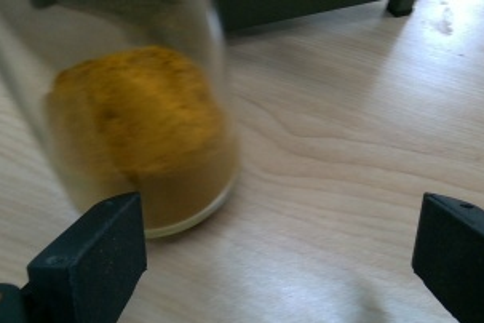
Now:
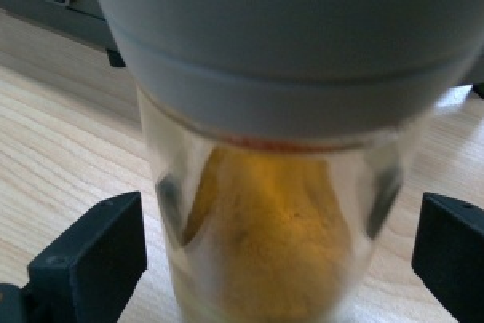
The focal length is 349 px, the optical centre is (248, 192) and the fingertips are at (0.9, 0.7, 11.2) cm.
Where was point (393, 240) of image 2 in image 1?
[288, 139]
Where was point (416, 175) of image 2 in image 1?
[323, 86]
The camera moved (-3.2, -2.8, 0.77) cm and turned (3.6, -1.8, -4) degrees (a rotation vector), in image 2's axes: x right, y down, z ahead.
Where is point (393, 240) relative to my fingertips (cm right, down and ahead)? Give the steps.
In image 1: (288, 139)
Lens distortion: small
Corrected for the turn = (288, 139) rotated by (-3.6, 1.8, 4) degrees = (302, 164)
Shift in x = 302 - 393 = -91 px
Pixels from centre = 302 - 248 = 54 px
Depth = (focal length × move right - pixels from centre × move ahead) / shift = (349 × (-3.2) - 54 × 0.77) / (-91) = (-1116.8 - 41.58) / (-91) = -1158.38 / (-91) = 12.7 cm
Right of the camera = (x - centre x) × depth / focal length = (393 - 248) × 12.7 / 349 = 5.3 cm
Down from the camera = (y - centre y) × depth / focal length = (240 - 192) × 12.7 / 349 = 1.7 cm
From the fingertips = (right, down, depth) - fingertips = (5.3, 1.7, 12.7) - (0.9, 0.7, 11.2) = (4.4, 1.0, 1.5) cm
Between the fingers? maybe
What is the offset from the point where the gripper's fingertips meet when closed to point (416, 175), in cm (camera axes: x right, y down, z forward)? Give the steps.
In image 1: (323, 86)
Lens distortion: small
Corrected for the turn = (323, 86) rotated by (-3.6, 1.8, 4) degrees = (340, 115)
Shift in x = 340 - 416 = -76 px
Pixels from centre = 340 - 248 = 92 px
Depth = (focal length × move right - pixels from centre × move ahead) / shift = (349 × (-3.2) - 92 × 0.77) / (-76) = (-1116.8 - 70.84) / (-76) = -1187.64 / (-76) = 15.6 cm
Right of the camera = (x - centre x) × depth / focal length = (416 - 248) × 15.6 / 349 = 7.5 cm
Down from the camera = (y - centre y) × depth / focal length = (175 - 192) × 15.6 / 349 = -0.8 cm
From the fingertips = (right, down, depth) - fingertips = (7.5, -0.8, 15.6) - (0.9, 0.7, 11.2) = (6.6, -1.5, 4.4) cm
Between the fingers? no
